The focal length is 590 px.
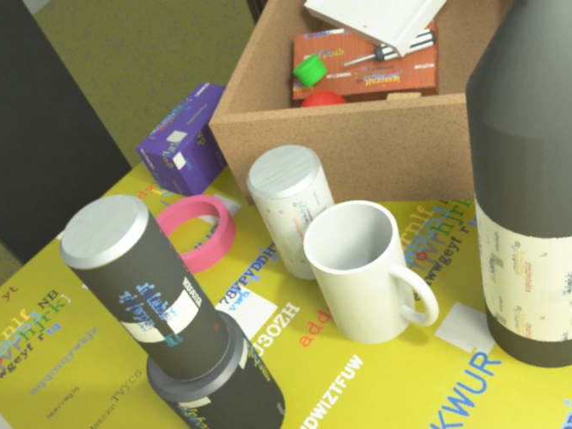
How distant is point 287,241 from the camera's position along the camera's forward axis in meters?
0.53

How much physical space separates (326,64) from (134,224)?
1.502 feet

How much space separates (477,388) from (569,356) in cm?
7.1

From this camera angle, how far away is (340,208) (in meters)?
0.48

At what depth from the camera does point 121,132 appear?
2.48 meters

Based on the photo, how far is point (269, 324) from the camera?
547 millimetres

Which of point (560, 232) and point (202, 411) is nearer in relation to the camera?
point (560, 232)

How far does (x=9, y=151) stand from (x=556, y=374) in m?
1.57

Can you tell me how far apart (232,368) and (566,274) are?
223 millimetres

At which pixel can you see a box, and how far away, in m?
(186,145), 0.665 m

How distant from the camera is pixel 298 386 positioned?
1.627 feet

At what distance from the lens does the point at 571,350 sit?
42.4cm

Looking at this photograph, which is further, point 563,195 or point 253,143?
point 253,143

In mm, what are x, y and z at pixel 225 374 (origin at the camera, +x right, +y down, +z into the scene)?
(-40, 108, 396)

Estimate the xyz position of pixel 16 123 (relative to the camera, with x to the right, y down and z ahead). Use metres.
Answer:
(-0.741, -0.250, 1.628)

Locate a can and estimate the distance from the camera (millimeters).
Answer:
[145,285], 327 millimeters

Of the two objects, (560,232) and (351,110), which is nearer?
(560,232)

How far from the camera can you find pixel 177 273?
0.35 metres

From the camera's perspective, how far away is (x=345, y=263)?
0.53 meters
